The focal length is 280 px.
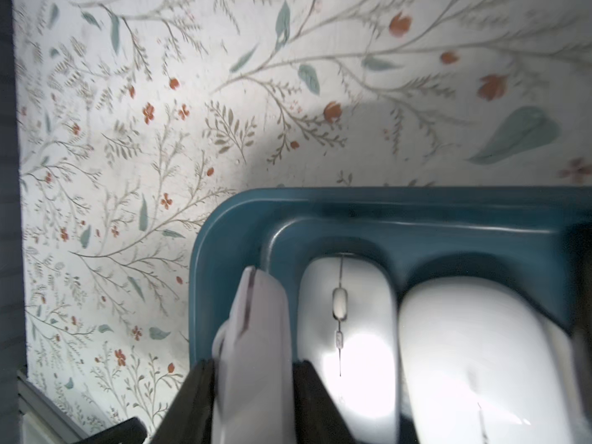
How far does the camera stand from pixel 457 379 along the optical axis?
0.457 feet

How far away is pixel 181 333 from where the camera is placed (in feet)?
0.830

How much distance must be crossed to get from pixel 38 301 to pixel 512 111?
55.2 cm

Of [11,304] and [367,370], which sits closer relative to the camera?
[367,370]

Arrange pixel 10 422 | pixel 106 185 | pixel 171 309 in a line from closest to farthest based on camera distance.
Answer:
pixel 171 309 < pixel 106 185 < pixel 10 422

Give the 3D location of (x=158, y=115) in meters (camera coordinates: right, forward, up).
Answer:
(-0.126, 0.239, 0.090)

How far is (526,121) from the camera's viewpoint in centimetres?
14.9

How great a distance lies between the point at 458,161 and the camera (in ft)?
0.527

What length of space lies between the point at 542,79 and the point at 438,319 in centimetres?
11.4

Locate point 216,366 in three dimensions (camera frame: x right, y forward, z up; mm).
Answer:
(-26, 87, -43)

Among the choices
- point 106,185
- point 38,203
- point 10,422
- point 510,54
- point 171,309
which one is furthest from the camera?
point 10,422

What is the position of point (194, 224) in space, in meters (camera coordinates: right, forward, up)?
(-0.089, 0.235, -0.002)

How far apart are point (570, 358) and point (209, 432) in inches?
6.42

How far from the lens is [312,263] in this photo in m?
0.180

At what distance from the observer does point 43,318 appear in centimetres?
36.4

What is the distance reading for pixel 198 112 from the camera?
0.222m

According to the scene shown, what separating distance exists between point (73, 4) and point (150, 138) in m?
0.190

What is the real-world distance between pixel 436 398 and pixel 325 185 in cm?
11.9

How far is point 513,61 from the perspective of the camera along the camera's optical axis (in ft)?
0.488

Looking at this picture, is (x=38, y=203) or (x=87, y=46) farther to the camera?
(x=38, y=203)

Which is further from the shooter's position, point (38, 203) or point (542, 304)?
point (38, 203)

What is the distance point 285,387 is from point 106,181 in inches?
11.67

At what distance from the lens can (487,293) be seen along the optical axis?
14.3 cm
